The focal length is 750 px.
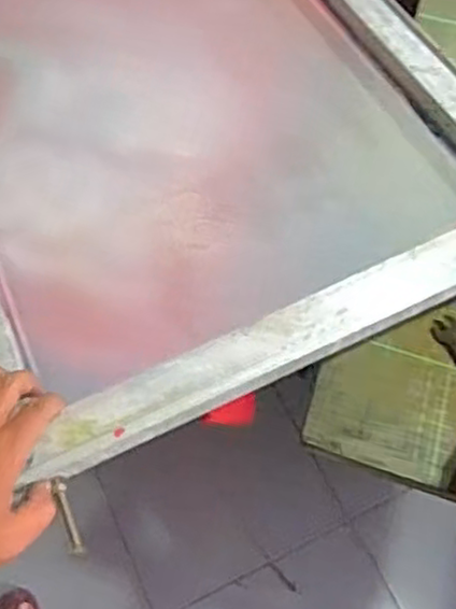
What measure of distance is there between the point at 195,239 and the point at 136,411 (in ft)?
0.571

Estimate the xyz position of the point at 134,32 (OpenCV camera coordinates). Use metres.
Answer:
(-0.098, -0.286, 0.758)

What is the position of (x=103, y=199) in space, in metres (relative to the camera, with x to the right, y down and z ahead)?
(-0.112, -0.095, 0.663)

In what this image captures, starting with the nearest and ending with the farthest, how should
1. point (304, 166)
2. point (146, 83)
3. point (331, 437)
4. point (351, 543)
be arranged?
point (331, 437) < point (304, 166) < point (146, 83) < point (351, 543)

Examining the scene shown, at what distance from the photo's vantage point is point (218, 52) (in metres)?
0.734

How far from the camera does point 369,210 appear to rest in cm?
64.5

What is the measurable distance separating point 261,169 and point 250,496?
0.934 metres

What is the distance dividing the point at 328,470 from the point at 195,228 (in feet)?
3.043

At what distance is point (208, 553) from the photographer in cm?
144.5

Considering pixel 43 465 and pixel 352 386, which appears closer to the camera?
pixel 43 465

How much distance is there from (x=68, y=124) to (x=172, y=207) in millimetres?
148

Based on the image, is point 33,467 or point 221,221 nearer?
point 33,467

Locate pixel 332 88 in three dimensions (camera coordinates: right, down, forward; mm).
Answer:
(97, -201, 685)

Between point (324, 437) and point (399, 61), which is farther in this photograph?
point (399, 61)

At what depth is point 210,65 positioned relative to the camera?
2.391 ft

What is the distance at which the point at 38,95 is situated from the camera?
2.386 ft

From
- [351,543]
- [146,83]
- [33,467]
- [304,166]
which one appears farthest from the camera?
[351,543]

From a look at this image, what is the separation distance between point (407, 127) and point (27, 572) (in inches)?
42.61

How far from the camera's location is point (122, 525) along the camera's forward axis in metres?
1.412

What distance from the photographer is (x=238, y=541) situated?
1.457 meters

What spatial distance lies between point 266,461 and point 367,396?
0.884m

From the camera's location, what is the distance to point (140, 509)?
4.666ft

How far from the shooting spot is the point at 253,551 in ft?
4.785
